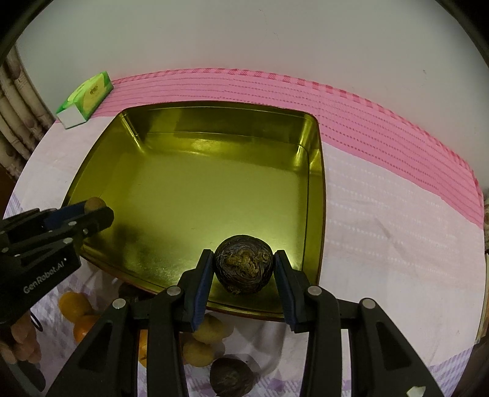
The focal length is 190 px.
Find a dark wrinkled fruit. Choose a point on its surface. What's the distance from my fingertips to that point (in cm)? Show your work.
Where the fingertips would meet: at (244, 259), depth: about 12.9 cm
Dark wrinkled fruit: at (243, 259), depth: about 10.5 cm
Forward = object depth - fingertip depth = 10.5 - 12.9 = -2.4 cm
Right of the fingertips: about -0.1 cm
Down from the fingertips: about -0.7 cm
Total distance = sqrt(forward^2 + right^2 + down^2) = sqrt((-2.4)^2 + (-0.1)^2 + (-0.7)^2) = 2.5 cm
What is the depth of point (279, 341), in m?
0.12
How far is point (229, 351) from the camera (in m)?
0.12
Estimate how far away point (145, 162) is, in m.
0.20
